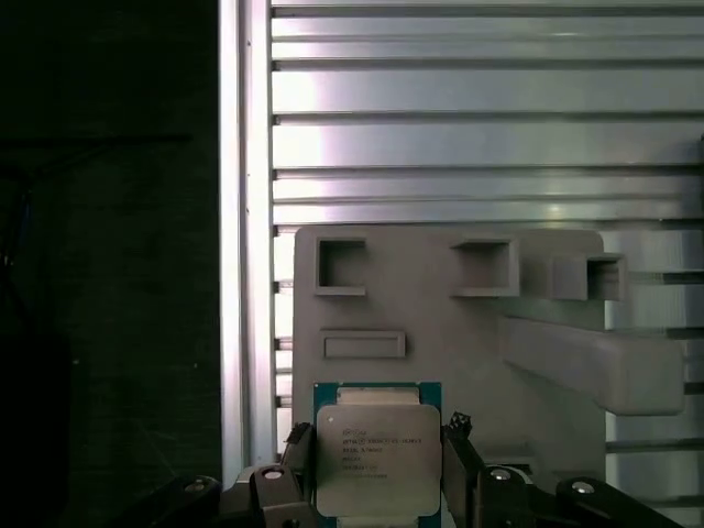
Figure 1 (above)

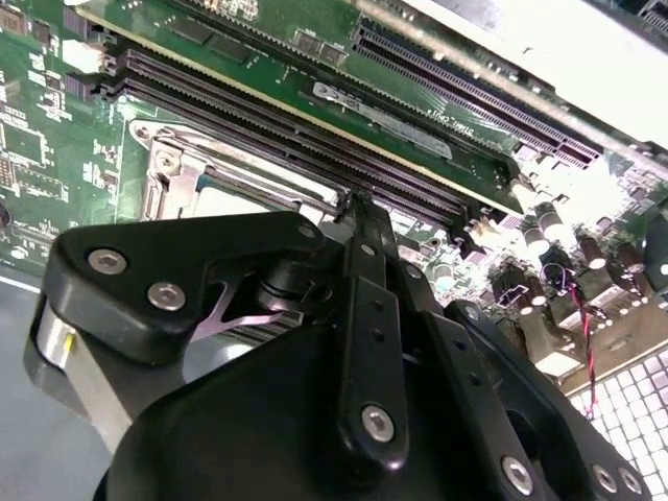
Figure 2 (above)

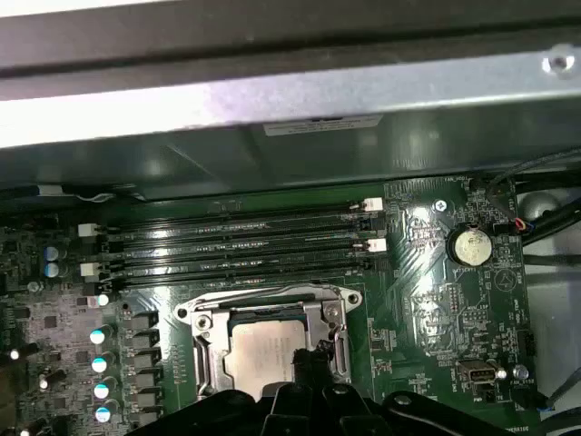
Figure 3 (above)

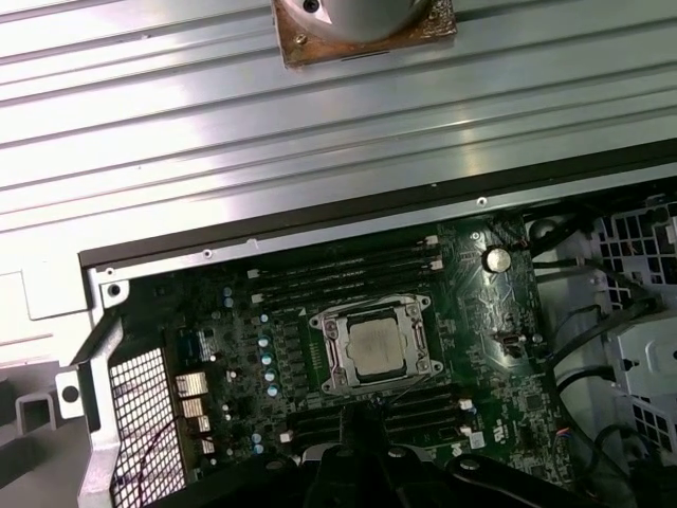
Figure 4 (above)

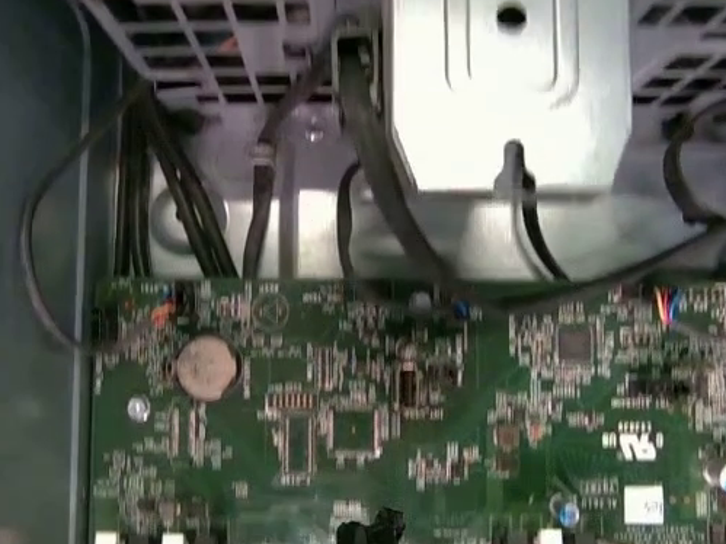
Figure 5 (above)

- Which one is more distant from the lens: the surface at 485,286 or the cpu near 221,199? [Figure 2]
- The surface at 485,286.
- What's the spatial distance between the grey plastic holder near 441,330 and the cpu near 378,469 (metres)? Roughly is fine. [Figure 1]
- 0.16 m.
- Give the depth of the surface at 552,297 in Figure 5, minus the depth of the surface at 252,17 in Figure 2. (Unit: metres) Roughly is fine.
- 0.06 m.
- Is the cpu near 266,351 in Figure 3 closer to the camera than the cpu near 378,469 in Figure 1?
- No.
